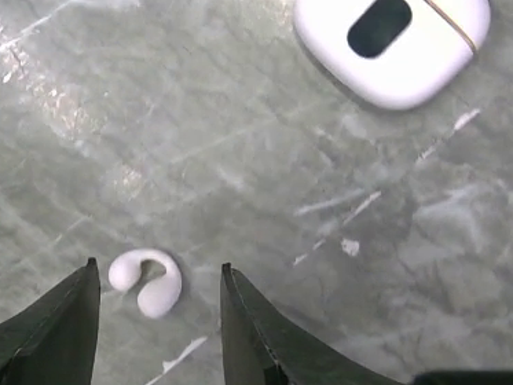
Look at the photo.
<question>Would the NumPy slice img[:, :img.shape[1] // 2] include the white charging case near (x=391, y=14)?
(a) yes
(b) no</question>
<answer>(b)</answer>
<question>To move the white earbud near (x=158, y=296) closer to the middle of the picture, which way would it have to go, right or left?
(a) left
(b) right</question>
<answer>(b)</answer>
<question>Turn this picture through a full turn: is the white charging case near (x=391, y=14) then on the left or right of it?
(a) right
(b) left</question>
<answer>(a)</answer>
